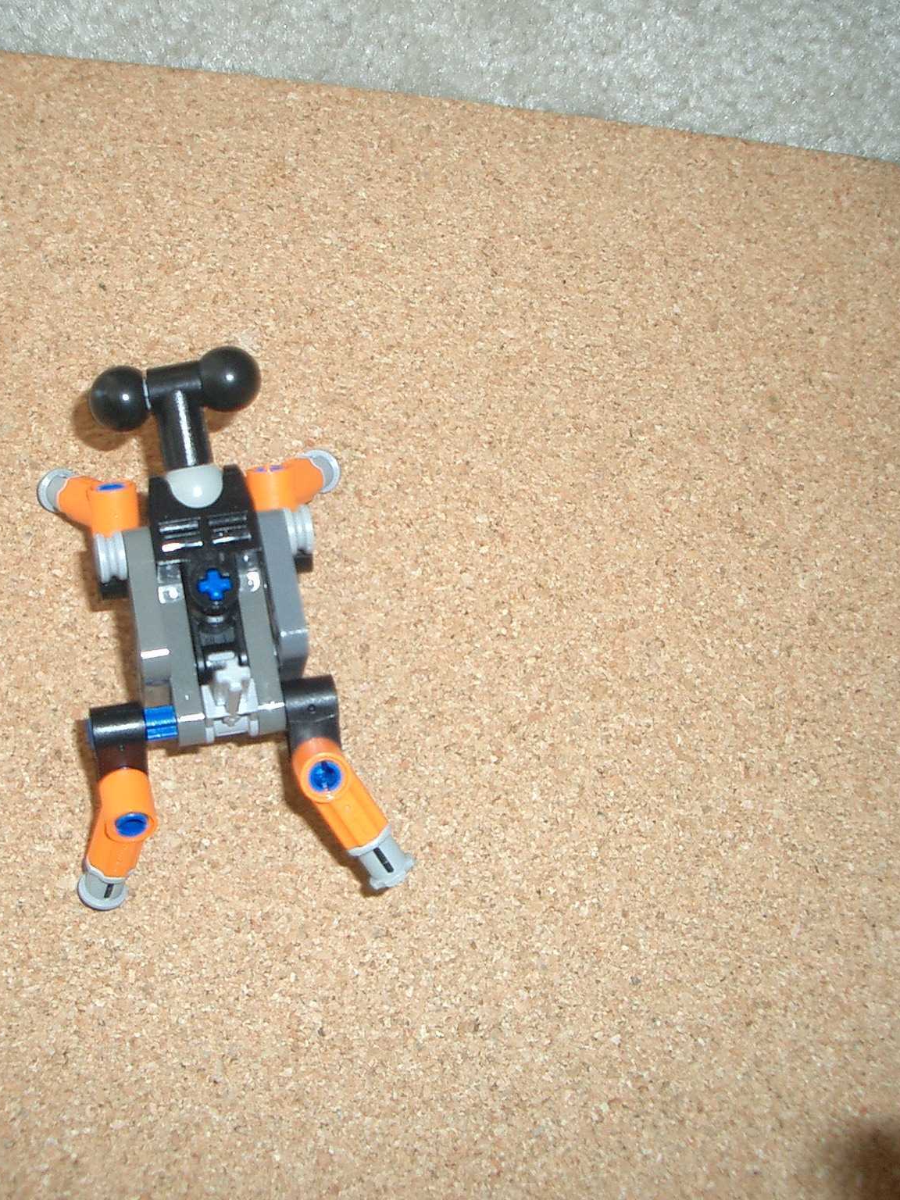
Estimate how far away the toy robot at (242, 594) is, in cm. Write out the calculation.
Opposite edges: (105, 372), (397, 882)
Physical size ≈ 8.9 cm
Size in pixels = √((397 - 105)² + (882 - 372)²) = 588 px
Focal length ≈ 1620 px
Depth = focal length × physical size / size in pixels = 1620 × 8.9 / 588 = 24.5 cm
